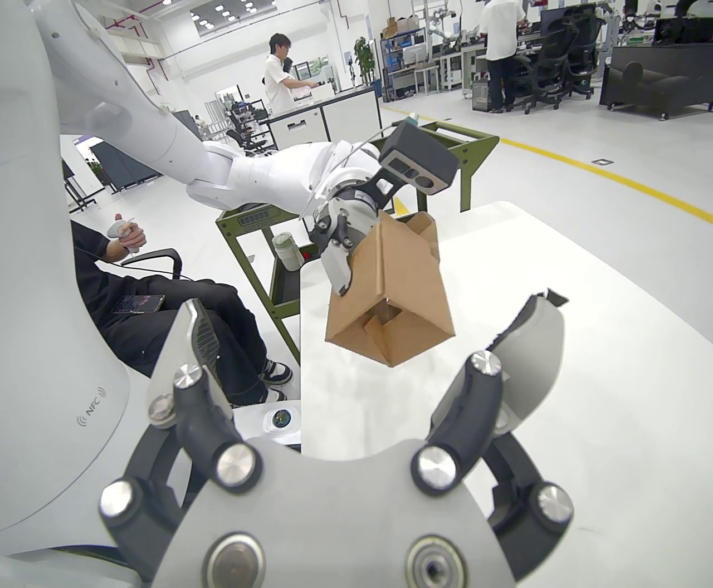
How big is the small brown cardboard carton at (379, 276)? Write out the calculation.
True size ~ 12.3 cm
Edge pixels: (371, 229), (395, 365)
Apparent size = sqrt((395 - 371)**2 + (365 - 229)**2) = 138 px
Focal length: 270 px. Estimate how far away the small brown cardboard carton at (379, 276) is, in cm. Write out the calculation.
Depth = focal length * true size / apparent size = 270 * 12.3 / 138 = 24.1 cm
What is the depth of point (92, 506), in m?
0.228
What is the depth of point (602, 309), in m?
0.397
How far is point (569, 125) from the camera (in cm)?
265.1
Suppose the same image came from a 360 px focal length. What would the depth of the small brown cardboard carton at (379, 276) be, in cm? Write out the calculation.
Depth = focal length * true size / apparent size = 360 * 12.3 / 138 = 32.1 cm
